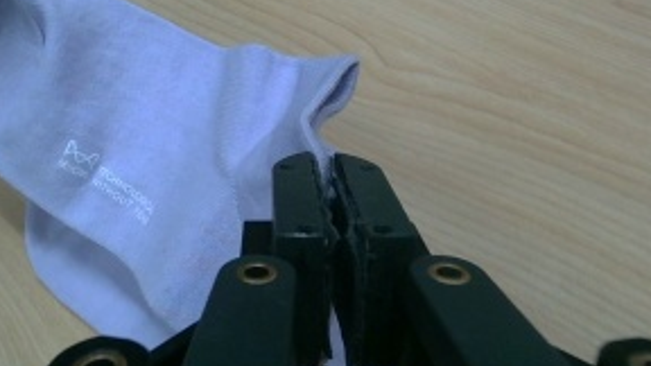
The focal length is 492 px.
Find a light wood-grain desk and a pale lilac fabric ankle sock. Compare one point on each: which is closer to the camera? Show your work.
Light wood-grain desk: pixel (534, 62), depth: about 23.3 cm
Pale lilac fabric ankle sock: pixel (129, 163), depth: about 16.4 cm
Depths: 16.4 < 23.3
Closer to the camera: pale lilac fabric ankle sock
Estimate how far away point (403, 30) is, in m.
0.25
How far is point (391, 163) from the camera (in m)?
0.21
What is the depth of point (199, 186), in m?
0.14
